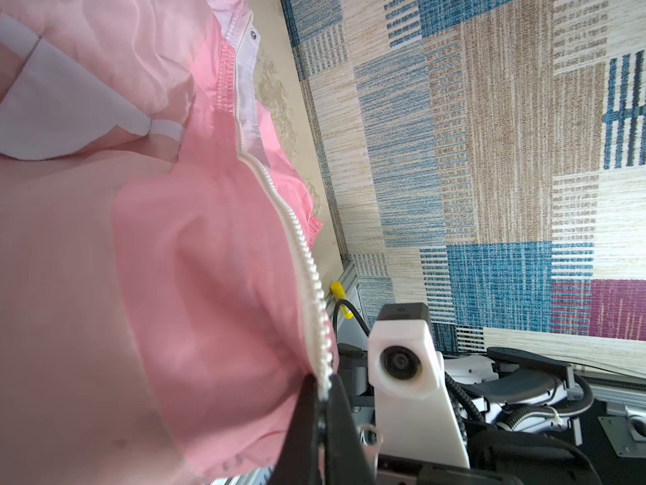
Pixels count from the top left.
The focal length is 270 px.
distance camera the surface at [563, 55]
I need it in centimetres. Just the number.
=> 42.5
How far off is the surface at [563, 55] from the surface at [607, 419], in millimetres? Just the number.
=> 726
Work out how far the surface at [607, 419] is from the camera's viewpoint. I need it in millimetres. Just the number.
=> 623
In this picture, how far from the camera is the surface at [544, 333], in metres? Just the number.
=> 0.614
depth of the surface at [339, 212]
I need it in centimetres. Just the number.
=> 72.7
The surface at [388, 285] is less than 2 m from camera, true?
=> Yes.
